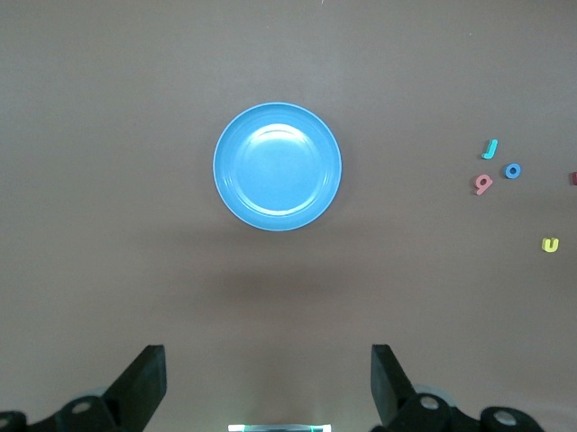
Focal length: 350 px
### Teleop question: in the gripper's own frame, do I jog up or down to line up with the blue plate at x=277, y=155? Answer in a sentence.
In gripper coordinates, pointing straight at the blue plate at x=277, y=155 requires the gripper to move up.

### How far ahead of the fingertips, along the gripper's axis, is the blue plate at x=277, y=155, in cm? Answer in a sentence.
The approach-axis offset between the TCP and the blue plate at x=277, y=155 is 40.0 cm.

